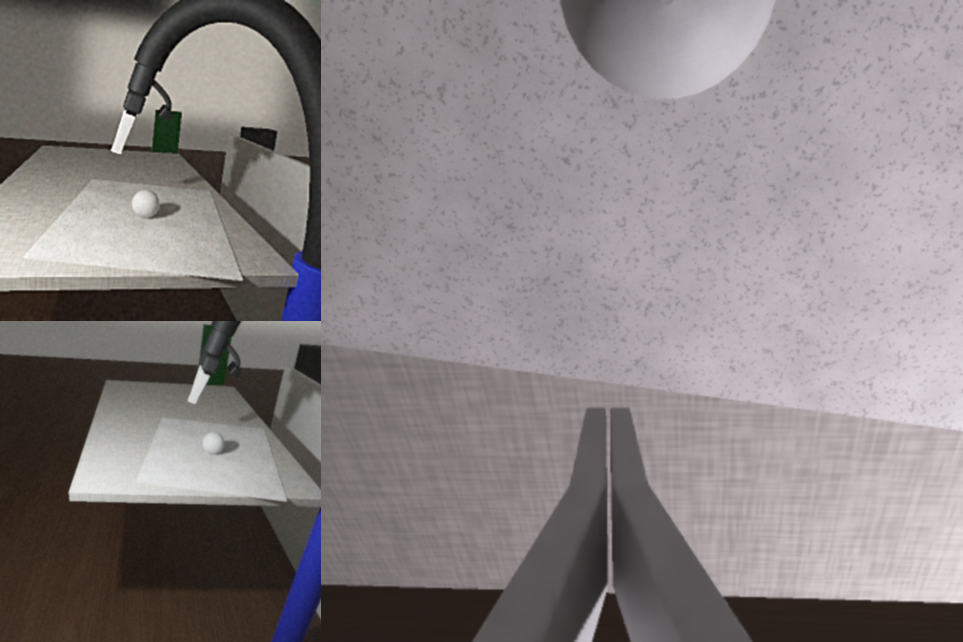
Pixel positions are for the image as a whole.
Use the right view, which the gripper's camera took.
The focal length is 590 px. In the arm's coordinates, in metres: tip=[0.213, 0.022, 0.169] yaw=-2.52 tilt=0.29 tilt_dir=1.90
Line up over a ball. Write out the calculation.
Ball: at (666, 14)
Where the gripper would land: (635, 185)
Offset right in the image ≈ 0.010 m
Offset up in the image ≈ 0.075 m
Image right, in the arm's axes = (cos(yaw), sin(yaw)) = (cos(-2.52), sin(-2.52)) = (-0.813, -0.582)
Image up, in the arm's axes = (-sin(yaw), cos(yaw)) = (0.582, -0.813)
Move = offset right × image right + offset up × image up = 0.010 × (-0.813, -0.582) + 0.075 × (0.582, -0.813) = (0.036, -0.067) m
Goal = tip + move = (0.213, 0.022) + (0.036, -0.067) = (0.249, -0.045) m
Distance to move = √(0.036² + (-0.067)²) = 0.076 m
Lined up before the move (within 0.02 m)? 0.076 ≥ 0.02, so no
